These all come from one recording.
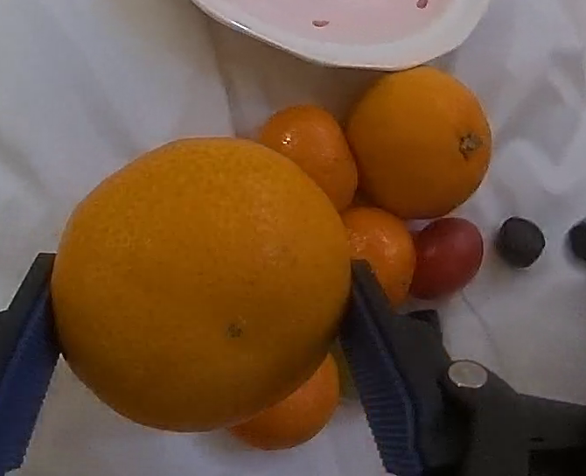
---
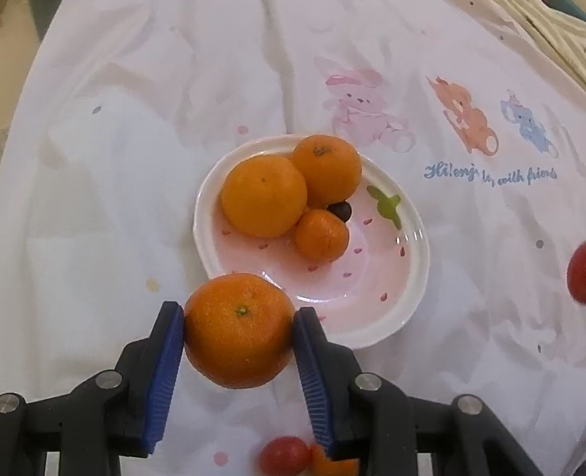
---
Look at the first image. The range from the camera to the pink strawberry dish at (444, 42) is 22 cm.
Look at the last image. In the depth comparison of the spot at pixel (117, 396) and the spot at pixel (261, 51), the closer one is the spot at pixel (117, 396).
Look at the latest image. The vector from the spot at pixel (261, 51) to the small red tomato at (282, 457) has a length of 41 cm.
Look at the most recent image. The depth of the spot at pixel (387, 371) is 25 cm.
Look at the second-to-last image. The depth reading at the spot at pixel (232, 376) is 9 cm.
